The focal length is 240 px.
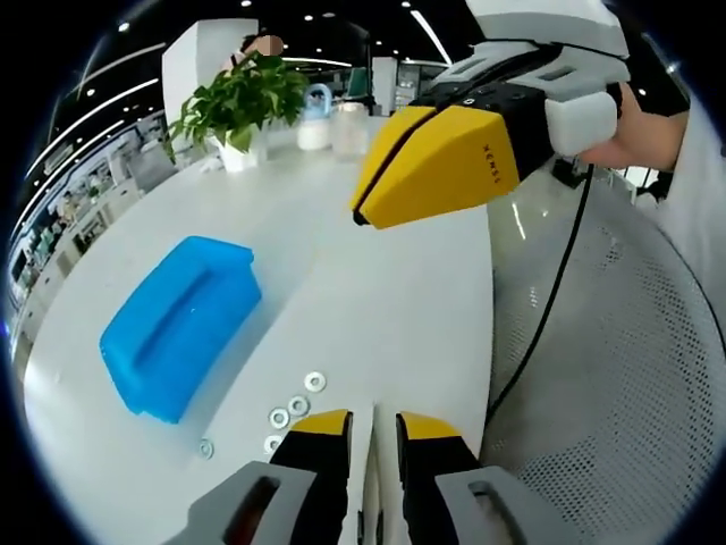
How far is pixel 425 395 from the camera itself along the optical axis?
16.3cm

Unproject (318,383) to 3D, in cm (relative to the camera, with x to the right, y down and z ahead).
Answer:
(-4.4, 6.6, 16.8)

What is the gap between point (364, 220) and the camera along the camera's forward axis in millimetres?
74

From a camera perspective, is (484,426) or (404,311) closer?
(484,426)

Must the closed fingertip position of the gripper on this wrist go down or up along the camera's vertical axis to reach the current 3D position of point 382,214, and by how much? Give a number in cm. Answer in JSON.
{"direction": "up", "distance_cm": 8.2}

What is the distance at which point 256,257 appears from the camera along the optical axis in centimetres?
26.3

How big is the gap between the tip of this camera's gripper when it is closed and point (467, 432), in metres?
0.078

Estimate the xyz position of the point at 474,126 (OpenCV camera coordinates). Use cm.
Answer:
(2.5, -4.3, 4.6)

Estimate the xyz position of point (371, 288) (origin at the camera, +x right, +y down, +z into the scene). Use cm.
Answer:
(-0.5, -0.6, 23.2)

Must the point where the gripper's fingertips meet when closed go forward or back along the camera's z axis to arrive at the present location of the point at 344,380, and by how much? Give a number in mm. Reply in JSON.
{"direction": "forward", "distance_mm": 55}

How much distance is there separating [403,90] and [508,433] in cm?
624.1

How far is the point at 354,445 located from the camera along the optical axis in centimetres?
13.8

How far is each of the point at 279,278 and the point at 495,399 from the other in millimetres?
237

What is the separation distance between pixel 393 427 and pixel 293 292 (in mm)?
155

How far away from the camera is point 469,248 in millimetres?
282

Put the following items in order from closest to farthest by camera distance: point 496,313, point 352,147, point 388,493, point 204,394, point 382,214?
1. point 382,214
2. point 388,493
3. point 204,394
4. point 496,313
5. point 352,147

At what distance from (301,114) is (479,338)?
68.5 centimetres

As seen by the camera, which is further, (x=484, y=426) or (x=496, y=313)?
(x=496, y=313)

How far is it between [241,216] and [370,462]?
385 mm

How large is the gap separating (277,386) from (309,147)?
0.649 m

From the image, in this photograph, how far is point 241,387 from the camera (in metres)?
0.159

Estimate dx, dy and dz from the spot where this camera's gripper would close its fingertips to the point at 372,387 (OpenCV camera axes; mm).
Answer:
(-7, 10, 52)

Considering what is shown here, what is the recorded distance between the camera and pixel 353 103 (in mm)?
387

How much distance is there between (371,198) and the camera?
0.217 feet

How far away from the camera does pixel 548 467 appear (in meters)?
0.106

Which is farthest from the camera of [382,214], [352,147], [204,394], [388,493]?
[352,147]
